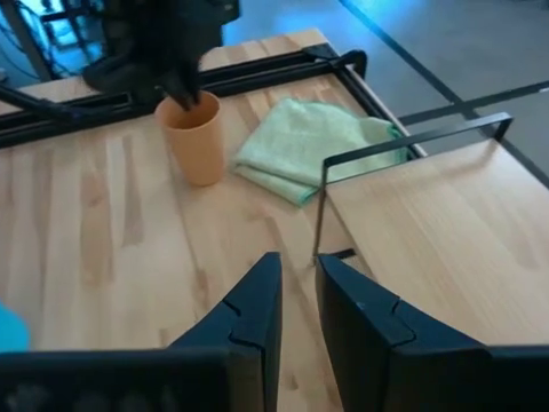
Of the small light-orange cup near (193,136) and the pale green cloth near (320,144), the shallower in depth is the small light-orange cup.
The distance from the camera to the surface at (326,354) comes out to 40.8cm.
The depth of the surface at (236,86) is 71.2cm.
Comparing the surface at (0,223) with the surface at (141,45), the object at greater depth is the surface at (0,223).
Relative to the camera, the surface at (450,33) sits at a depth of 279.0cm.
The distance from the camera to the surface at (435,159) is 38.3cm.
Seen from the camera, the surface at (239,371) lies at a depth of 3.5cm.
